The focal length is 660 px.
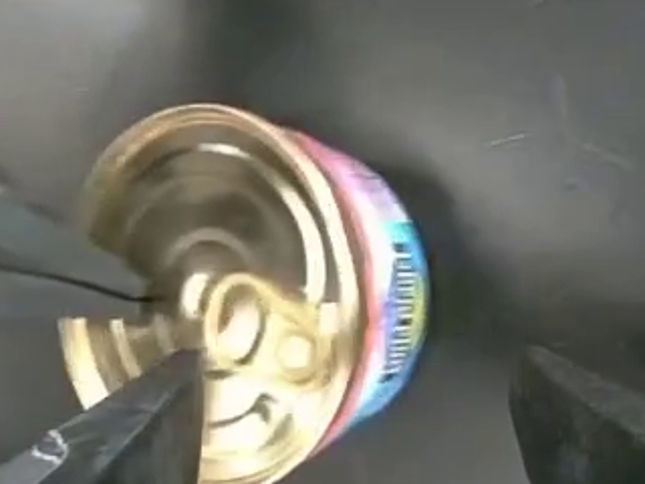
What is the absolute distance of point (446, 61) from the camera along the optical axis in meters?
0.167

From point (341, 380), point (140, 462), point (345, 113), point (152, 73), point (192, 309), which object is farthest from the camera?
point (152, 73)

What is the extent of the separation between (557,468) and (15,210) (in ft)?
0.403

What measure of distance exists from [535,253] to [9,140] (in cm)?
20.7

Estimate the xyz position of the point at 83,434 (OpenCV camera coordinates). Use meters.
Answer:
(-0.027, 0.022, 0.073)

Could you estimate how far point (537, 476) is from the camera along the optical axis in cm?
9.6

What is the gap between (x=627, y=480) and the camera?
0.074 meters

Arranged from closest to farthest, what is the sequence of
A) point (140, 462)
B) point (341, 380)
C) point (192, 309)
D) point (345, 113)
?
point (140, 462), point (341, 380), point (192, 309), point (345, 113)

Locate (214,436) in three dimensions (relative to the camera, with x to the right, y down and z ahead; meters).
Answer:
(-0.025, 0.044, 0.147)

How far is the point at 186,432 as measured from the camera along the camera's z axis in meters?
0.091

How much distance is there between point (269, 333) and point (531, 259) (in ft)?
0.213

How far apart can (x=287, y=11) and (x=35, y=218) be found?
93 millimetres

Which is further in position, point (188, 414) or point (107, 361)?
point (107, 361)

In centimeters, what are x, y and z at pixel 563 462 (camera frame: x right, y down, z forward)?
(3.3, 3.0, 8.8)

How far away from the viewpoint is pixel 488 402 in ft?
0.528

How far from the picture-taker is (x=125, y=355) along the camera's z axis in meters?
0.162

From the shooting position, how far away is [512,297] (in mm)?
158

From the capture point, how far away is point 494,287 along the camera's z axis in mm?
161

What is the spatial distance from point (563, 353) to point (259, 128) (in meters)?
0.086

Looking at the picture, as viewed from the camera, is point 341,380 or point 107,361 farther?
point 107,361

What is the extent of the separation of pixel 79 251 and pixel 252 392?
0.051 metres

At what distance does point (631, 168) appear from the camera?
145mm

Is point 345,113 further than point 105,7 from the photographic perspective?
No
